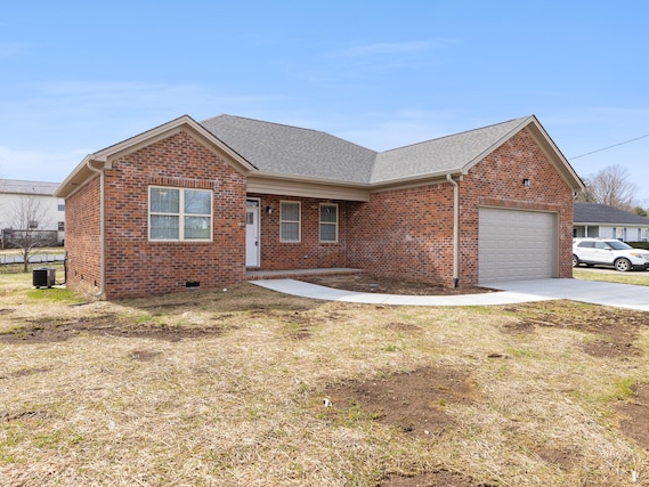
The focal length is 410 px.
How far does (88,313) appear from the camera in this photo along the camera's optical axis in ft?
28.9

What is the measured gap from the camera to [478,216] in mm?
13158

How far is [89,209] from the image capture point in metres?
11.7

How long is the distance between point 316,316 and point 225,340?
90.9 inches

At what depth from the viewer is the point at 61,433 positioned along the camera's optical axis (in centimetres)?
329

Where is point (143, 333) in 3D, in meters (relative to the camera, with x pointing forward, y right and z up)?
(6.90, -3.05, -1.52)

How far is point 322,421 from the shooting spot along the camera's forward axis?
3592mm

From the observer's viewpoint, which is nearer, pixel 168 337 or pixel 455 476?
pixel 455 476

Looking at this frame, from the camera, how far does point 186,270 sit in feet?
37.4

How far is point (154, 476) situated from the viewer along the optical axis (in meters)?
2.70

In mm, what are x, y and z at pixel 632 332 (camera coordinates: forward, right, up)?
(7259, 5461, -1578)

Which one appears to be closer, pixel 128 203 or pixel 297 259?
pixel 128 203

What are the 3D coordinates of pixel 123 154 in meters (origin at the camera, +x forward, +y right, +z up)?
(10.33, -5.06, 2.24)

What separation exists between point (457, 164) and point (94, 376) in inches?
442

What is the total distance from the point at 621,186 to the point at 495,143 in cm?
6248

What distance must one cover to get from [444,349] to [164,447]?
162 inches

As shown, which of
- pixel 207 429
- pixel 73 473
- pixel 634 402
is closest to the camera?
pixel 73 473

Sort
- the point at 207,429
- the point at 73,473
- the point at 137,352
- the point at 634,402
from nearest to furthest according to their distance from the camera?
the point at 73,473, the point at 207,429, the point at 634,402, the point at 137,352

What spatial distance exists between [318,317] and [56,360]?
14.4 feet

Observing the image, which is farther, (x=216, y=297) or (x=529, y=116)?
(x=529, y=116)

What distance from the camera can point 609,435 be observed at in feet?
11.1

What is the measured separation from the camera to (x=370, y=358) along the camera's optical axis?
17.9 ft

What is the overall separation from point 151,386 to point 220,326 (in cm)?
297
